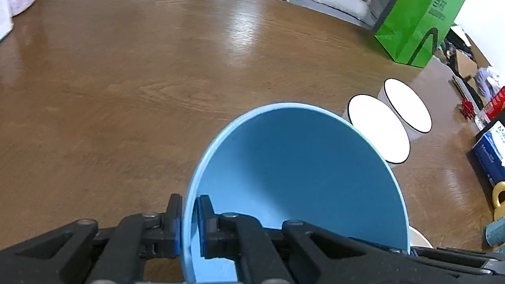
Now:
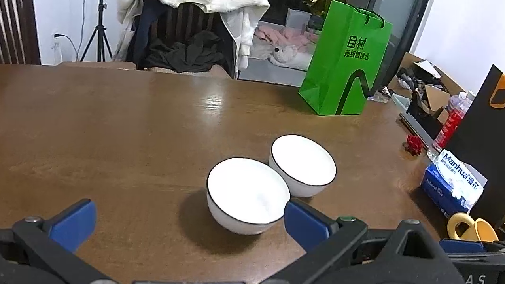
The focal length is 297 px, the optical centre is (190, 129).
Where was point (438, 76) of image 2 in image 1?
[468, 44]
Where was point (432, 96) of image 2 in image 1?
[461, 62]
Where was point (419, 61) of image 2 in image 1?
[453, 25]
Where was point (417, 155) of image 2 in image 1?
[468, 119]
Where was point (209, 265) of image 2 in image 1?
hidden
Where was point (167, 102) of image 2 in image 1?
[266, 24]
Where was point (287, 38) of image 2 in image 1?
out of view
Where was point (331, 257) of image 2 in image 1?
on the gripper
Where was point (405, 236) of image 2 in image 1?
on the gripper
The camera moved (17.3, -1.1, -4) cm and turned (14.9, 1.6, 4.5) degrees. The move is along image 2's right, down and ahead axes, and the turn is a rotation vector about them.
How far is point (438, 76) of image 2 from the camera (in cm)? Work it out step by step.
In image 1: (468, 44)
Lens distortion: too large to triangulate
Depth by eye ≈ 204.9 cm
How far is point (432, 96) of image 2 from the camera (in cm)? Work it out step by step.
In image 1: (461, 62)
Lens distortion: too large to triangulate
Depth by eye ≈ 188.3 cm
